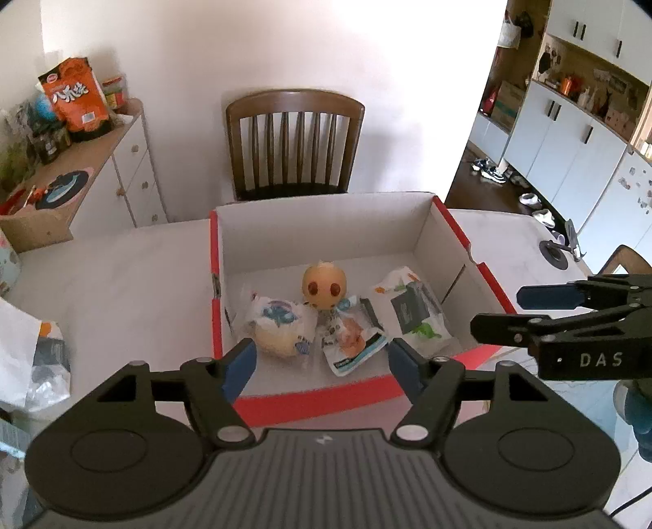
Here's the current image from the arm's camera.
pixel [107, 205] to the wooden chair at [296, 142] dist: 66.9 centimeters.
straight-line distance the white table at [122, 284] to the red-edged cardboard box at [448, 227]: 43.8 centimeters.
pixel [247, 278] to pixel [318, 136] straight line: 78.6 centimeters.
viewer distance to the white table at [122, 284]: 35.9 centimeters.
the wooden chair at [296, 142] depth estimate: 100.8 centimeters.
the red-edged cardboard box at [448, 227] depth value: 34.8 centimeters.
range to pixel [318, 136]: 99.9 centimeters.
